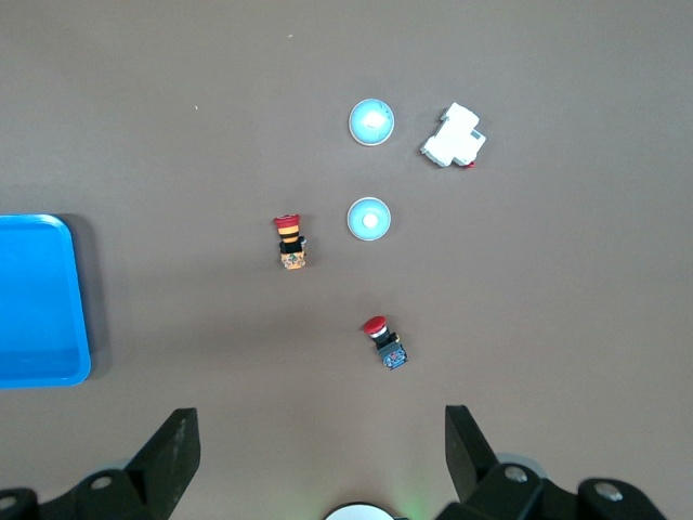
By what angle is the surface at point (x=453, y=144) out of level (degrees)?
about 1°
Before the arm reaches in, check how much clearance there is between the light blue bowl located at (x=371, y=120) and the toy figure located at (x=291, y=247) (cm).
about 14 cm
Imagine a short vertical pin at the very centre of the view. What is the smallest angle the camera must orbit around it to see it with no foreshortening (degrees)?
about 80°
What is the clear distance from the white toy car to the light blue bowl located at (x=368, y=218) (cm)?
about 9 cm
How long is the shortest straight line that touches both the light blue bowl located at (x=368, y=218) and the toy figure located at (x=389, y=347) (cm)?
about 12 cm
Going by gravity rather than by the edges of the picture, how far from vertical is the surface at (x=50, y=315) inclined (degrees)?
about 89°
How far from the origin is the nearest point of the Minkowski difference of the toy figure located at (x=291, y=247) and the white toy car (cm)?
about 20 cm
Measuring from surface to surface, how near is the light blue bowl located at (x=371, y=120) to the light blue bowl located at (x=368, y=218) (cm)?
about 8 cm
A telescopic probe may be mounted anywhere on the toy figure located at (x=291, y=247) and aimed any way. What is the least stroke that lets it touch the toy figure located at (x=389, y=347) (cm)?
about 13 cm
